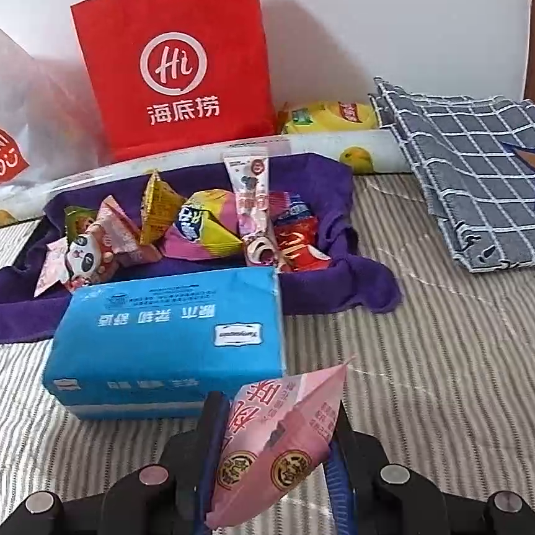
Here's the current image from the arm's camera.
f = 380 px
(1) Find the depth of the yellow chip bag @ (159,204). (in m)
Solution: 0.345 metres
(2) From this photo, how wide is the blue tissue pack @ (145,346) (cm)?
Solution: 9.4 centimetres
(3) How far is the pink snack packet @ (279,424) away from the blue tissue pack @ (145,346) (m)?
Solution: 0.147 metres
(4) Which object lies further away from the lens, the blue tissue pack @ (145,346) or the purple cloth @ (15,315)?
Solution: the purple cloth
